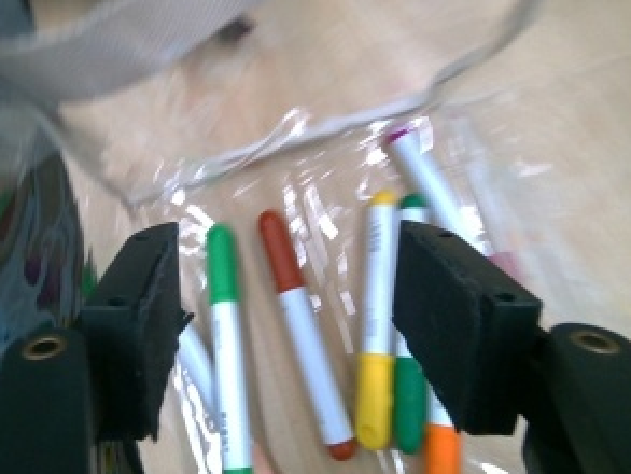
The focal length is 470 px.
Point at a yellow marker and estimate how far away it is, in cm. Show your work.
Position in the image: (377, 360)
Opposite edges: (372, 449), (386, 193)
Apparent span = sqrt((386 - 372)^2 + (449 - 193)^2) = 256 px
Physical span ≈ 13.4 cm
Depth = focal length * physical span / apparent span = 470 * 13.4 / 256 = 24.6 cm
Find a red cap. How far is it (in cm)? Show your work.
Position in the image: (274, 229)
Opposite edges: (267, 213), (290, 287)
Apparent span = sqrt((290 - 267)^2 + (287 - 213)^2) = 77 px
Physical span ≈ 4.4 cm
Depth = focal length * physical span / apparent span = 470 * 4.4 / 77 = 26.9 cm
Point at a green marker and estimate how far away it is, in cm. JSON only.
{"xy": [410, 412], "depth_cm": 23.2}
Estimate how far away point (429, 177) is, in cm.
26.4
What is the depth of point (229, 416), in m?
0.238
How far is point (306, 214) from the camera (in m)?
0.275
